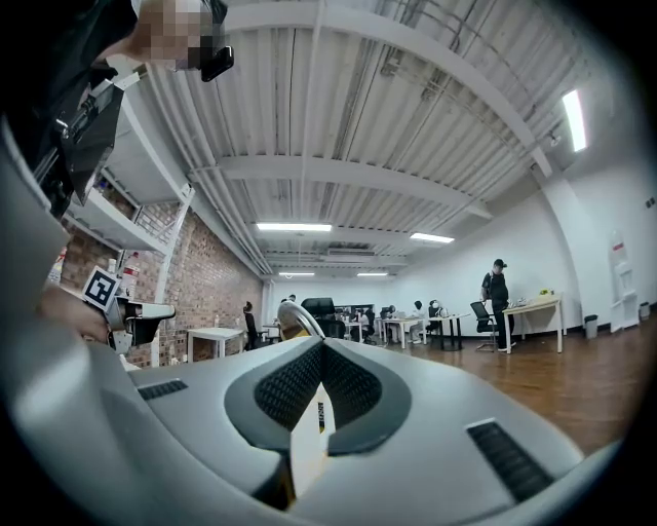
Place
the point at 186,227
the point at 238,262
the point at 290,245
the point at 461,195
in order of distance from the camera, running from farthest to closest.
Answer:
the point at 290,245
the point at 238,262
the point at 461,195
the point at 186,227

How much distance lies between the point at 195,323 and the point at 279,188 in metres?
2.379

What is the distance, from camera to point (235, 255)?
10.361 feet

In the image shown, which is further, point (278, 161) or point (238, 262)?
point (238, 262)

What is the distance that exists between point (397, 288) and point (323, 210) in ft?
12.458

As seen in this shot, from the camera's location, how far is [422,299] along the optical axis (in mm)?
4079

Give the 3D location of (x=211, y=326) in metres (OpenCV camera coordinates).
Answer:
(-1.923, 1.095, 2.175)

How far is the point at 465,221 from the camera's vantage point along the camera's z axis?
2.908 m

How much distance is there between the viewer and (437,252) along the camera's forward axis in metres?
3.744

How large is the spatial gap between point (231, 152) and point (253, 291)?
3.706 metres

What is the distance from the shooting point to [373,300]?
4.550 metres

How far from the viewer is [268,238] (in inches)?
144.34

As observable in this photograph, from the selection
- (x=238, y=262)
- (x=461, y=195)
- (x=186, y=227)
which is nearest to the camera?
(x=186, y=227)

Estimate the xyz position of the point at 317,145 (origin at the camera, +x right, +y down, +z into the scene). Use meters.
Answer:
(-0.095, -1.399, 1.614)

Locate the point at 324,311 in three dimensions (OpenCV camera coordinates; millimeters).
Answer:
(-7, 462, 1388)

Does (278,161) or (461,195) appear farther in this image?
(461,195)

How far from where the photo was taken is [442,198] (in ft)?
6.699

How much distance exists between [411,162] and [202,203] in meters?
3.038

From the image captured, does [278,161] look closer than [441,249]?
Yes

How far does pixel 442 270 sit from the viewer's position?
11.640 feet

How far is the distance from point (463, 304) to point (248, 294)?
5.506 meters

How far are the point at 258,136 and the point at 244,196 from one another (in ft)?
3.739

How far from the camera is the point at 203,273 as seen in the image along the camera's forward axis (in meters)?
2.044
